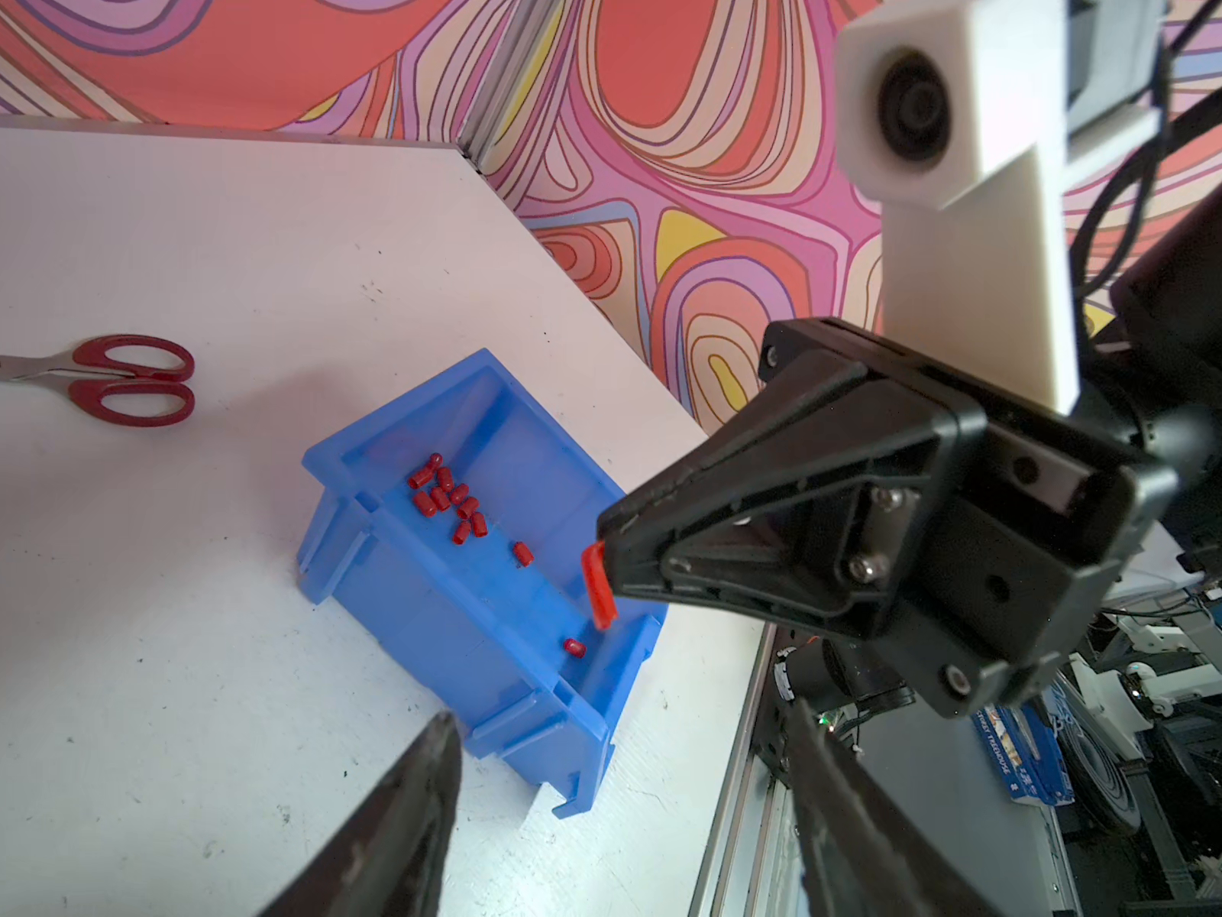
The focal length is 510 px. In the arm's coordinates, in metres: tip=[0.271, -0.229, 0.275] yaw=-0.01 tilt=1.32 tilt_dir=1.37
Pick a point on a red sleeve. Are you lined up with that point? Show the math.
Red sleeve: pixel (599, 585)
Going straight down, the gripper lands at: (287, 899)
Error right in the picture ≈ 0.000 m
Error up in the picture ≈ 0.035 m
Picture right, in the arm's axes = (cos(yaw), sin(yaw)) = (cos(-0.01), sin(-0.01)) = (1.000, -0.010)
Picture up, in the arm's axes = (-sin(yaw), cos(yaw)) = (0.010, 1.000)
Move = error right · picture right + error up · picture up = 0.000 · (1.000, -0.010) + 0.035 · (0.010, 1.000) = (0.000, 0.035) m
Goal = tip + move = (0.271, -0.229) + (0.000, 0.035) = (0.271, -0.194) m
Distance to move = √(0.000² + 0.035²) = 0.035 m
Lined up (within 0.02 m)? 0.035 ≥ 0.02, so no
